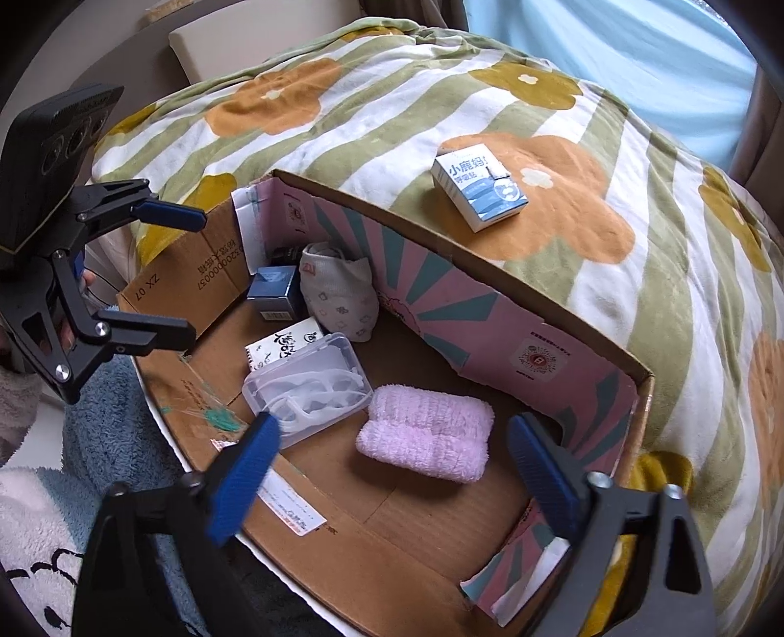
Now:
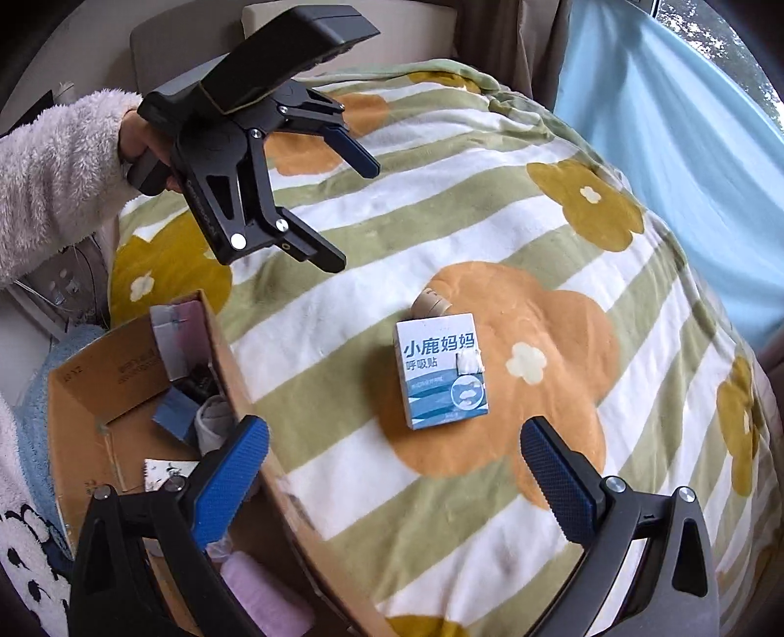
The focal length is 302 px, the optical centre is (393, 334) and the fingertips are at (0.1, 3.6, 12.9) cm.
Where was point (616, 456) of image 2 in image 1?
[639, 227]
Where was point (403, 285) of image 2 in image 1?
[418, 159]
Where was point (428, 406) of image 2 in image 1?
[485, 203]
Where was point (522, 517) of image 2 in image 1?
[597, 273]
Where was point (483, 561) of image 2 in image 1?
[590, 312]
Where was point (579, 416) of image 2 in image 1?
[595, 204]
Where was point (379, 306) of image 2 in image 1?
[409, 171]
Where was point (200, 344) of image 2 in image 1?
[281, 220]
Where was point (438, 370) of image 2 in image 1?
[479, 179]
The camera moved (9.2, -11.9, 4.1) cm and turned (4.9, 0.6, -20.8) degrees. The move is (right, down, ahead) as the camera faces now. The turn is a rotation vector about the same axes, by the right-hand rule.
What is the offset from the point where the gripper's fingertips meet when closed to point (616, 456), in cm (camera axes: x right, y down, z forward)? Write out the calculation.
Match in image 1: (639, 227)
Lens distortion: too large to triangulate
Estimated depth ≈ 22.4 cm
Right of the camera ≈ 22.7 cm
Down from the camera ≈ 12.4 cm
Offset = (right, down, depth) - fingertips = (22.7, 12.4, 22.4) - (0.1, 3.6, 12.9) = (22.6, 8.8, 9.5) cm
Would closing now pinch that exact spot? no
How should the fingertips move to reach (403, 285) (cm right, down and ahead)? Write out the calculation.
Match in image 1: (418, 159)
Lens distortion: too large to triangulate
Estimated depth ≈ 31.4 cm
Right of the camera = (x - centre x) · depth / focal length = (403 - 393) · 31.4 / 302 = 1.0 cm
Down from the camera = (y - centre y) · depth / focal length = (285 - 334) · 31.4 / 302 = -5.1 cm
Offset = (right, down, depth) - fingertips = (1.0, -5.1, 31.4) - (0.1, 3.6, 12.9) = (0.9, -8.7, 18.5) cm
Would closing now pinch that exact spot? no
